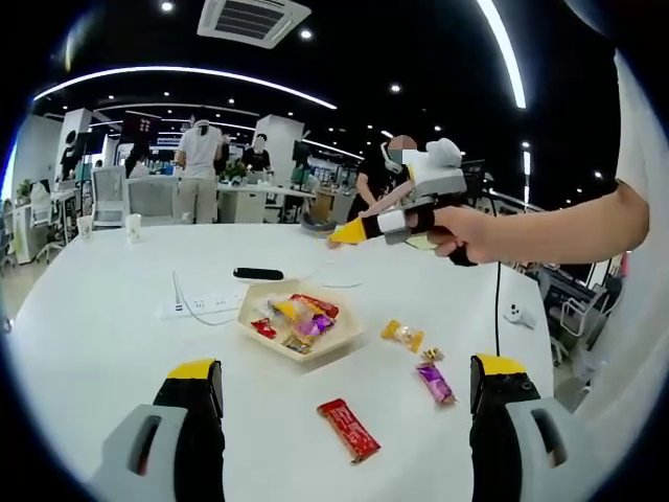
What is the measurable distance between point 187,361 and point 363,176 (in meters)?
1.468

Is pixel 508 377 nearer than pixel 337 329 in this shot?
Yes

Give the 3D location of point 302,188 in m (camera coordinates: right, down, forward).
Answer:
(-0.746, -1.302, 4.012)

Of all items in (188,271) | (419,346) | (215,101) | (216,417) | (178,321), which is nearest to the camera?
(216,417)

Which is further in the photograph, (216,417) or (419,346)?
(419,346)

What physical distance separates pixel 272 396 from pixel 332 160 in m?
6.160

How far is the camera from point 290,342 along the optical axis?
0.308m

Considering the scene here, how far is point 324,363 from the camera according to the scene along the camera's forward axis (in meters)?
0.294

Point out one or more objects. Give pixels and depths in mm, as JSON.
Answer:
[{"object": "yellow snack packet", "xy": [282, 310], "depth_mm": 349}, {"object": "shallow cardboard tray", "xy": [332, 343], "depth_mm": 303}, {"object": "red bar", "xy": [348, 429], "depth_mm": 185}, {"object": "purple sweet", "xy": [436, 383], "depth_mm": 265}, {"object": "power strip", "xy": [204, 303], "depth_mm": 344}, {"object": "orange sweet", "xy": [402, 336], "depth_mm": 376}]

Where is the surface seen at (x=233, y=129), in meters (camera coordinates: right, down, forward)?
(-3.220, -3.812, 5.192)

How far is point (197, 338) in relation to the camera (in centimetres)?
26.4

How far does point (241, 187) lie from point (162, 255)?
240.0 cm

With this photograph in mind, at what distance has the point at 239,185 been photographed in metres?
2.631

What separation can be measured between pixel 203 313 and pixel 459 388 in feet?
1.457

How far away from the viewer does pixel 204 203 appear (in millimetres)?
1910

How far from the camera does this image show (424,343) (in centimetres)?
38.1

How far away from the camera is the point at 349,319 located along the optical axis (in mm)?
393

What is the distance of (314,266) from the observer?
2.075 ft
